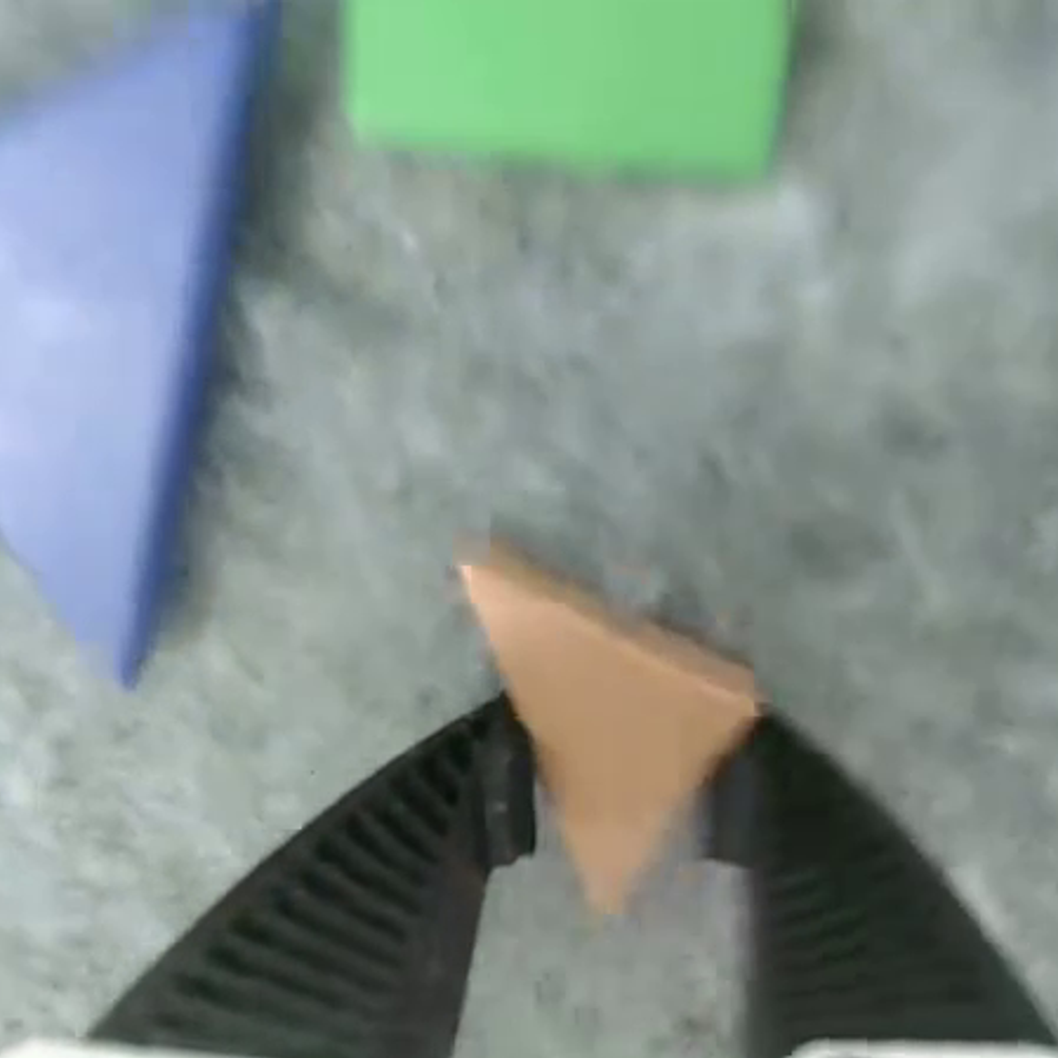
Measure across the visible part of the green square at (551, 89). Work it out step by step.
True span ≈ 3.9 cm
Edges: (342, 89), (783, 89)
Span in pixels = 783 - 342 = 441 px
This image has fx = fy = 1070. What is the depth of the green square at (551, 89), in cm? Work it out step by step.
Distance = focal length * true span / span in pixels = 1070 * 3.9 / 441 = 9.5 cm
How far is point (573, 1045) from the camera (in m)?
0.15
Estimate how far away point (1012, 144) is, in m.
0.10
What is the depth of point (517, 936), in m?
0.14
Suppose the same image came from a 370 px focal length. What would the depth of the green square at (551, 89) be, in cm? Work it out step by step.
Distance = focal length * true span / span in pixels = 370 * 3.9 / 441 = 3.3 cm
